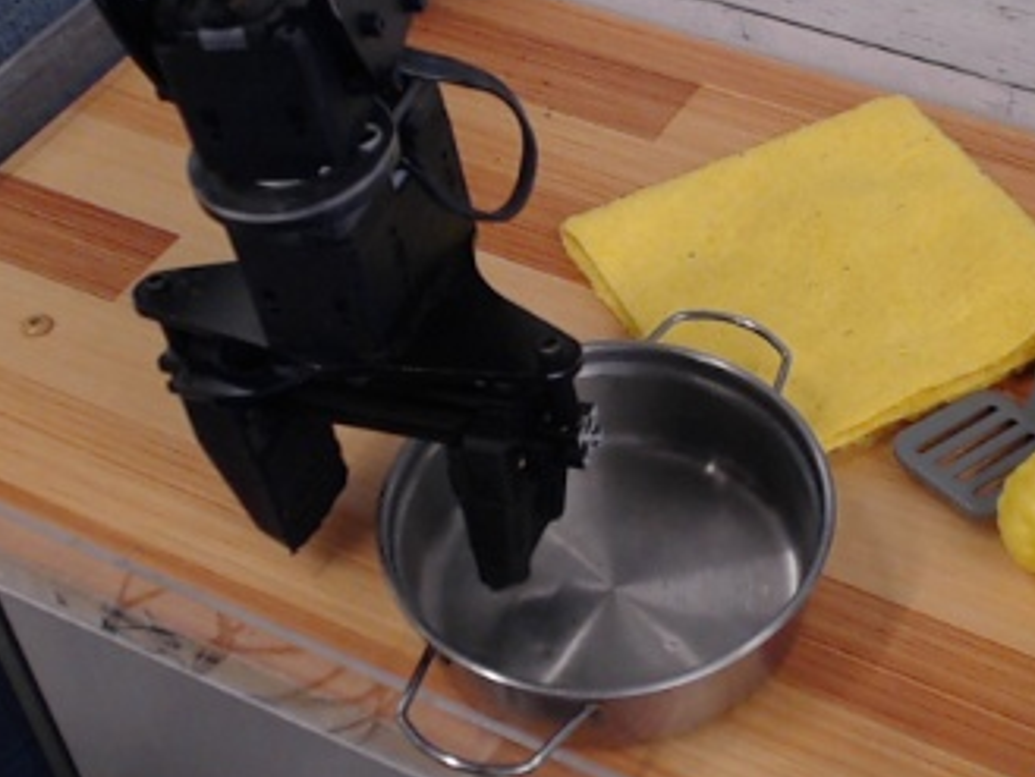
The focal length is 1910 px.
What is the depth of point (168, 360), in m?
0.418
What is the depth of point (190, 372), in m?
0.409
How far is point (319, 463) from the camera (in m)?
0.443
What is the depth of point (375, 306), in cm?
37.5
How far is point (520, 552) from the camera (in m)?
0.407
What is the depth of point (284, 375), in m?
0.410
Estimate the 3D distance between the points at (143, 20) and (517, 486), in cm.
11.7
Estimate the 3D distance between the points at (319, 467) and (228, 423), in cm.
3.9
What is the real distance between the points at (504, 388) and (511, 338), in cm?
1.2
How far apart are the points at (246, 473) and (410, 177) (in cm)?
8.4
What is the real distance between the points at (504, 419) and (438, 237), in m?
0.041
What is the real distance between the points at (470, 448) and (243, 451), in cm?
6.0
